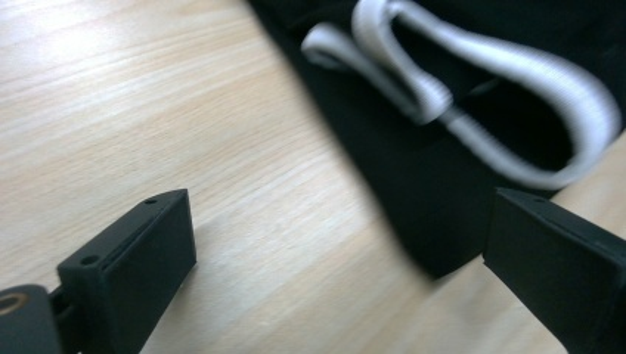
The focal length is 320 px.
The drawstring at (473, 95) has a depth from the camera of 0.146 m.
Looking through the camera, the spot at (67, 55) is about 0.142 m away.
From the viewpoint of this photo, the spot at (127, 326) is 0.061 m away.
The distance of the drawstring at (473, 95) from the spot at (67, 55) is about 0.184 m.
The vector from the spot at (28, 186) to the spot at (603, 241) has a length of 0.163 m.
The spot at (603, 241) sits 0.062 m from the camera.
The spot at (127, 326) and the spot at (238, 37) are 0.145 m apart.
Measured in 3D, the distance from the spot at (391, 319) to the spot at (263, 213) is 0.058 m.
